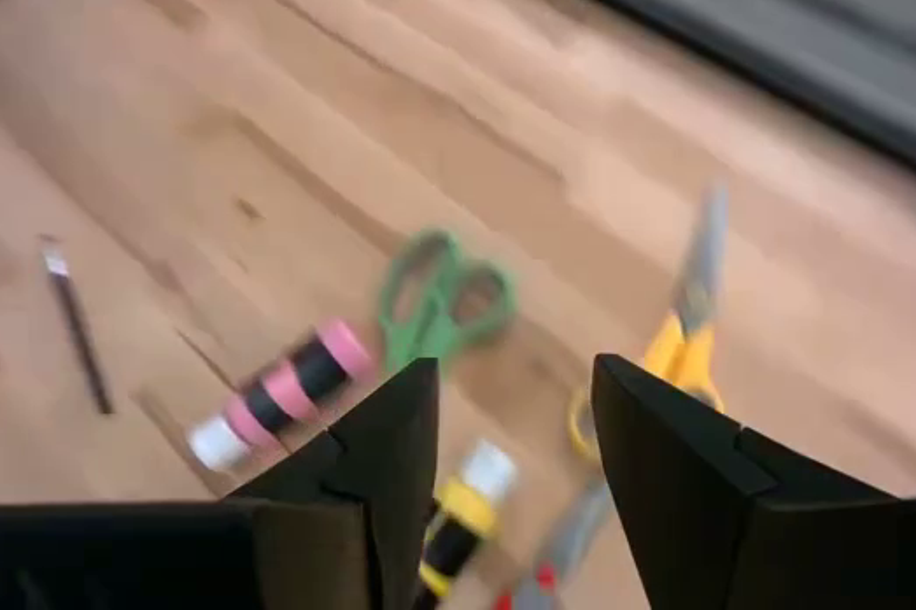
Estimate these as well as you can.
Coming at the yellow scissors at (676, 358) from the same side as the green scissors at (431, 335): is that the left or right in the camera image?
Left
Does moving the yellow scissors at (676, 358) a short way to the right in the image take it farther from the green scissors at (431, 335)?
Yes
